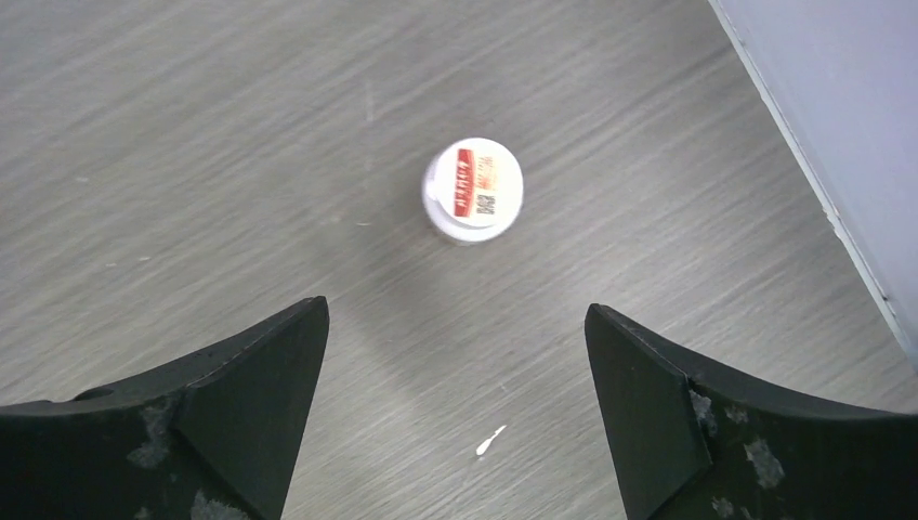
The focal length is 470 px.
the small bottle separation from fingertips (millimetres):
79
